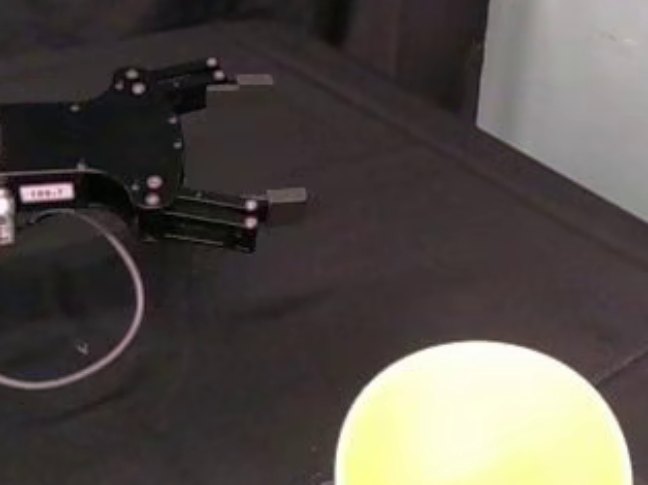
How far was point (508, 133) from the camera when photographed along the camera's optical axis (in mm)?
1013

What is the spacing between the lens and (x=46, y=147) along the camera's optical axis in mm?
364

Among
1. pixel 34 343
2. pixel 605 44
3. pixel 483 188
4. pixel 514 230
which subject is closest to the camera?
pixel 34 343

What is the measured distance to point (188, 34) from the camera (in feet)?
2.70

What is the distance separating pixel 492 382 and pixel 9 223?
9.67 inches

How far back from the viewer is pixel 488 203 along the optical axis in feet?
1.84

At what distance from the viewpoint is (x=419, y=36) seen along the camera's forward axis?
0.85 meters

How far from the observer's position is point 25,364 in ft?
1.43

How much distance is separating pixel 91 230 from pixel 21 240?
0.04m

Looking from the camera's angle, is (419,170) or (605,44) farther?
(605,44)

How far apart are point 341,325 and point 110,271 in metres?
0.14

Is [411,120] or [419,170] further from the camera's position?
[411,120]

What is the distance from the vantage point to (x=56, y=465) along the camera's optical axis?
0.38 metres

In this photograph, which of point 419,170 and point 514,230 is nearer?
point 514,230

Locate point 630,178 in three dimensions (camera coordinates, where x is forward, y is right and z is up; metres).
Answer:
(0.866, 0.339, 0.071)

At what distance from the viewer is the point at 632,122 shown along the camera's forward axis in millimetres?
841

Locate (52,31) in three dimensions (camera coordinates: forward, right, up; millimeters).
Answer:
(804, -252, 198)

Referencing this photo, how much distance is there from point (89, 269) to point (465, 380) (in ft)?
1.21

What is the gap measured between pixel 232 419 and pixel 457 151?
310 mm

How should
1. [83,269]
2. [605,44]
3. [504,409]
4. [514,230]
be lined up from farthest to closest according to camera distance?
[605,44] → [514,230] → [83,269] → [504,409]

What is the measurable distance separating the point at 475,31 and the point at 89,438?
1.953 ft

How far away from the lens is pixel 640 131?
83.3cm

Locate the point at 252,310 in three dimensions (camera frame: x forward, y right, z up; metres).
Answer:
(0.467, -0.039, -0.039)
